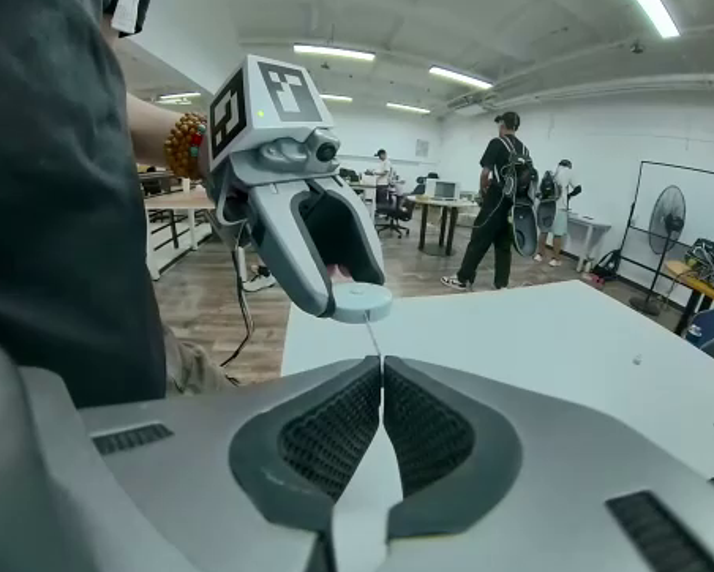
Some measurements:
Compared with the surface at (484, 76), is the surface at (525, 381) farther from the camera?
no

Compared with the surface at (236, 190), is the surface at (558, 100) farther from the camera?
yes

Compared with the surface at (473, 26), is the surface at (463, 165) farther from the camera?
yes

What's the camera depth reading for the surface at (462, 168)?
Estimated at 5.23 metres.

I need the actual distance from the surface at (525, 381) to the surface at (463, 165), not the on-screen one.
About 6.25 metres, straight-line.

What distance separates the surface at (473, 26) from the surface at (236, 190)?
I get 4.79 metres.

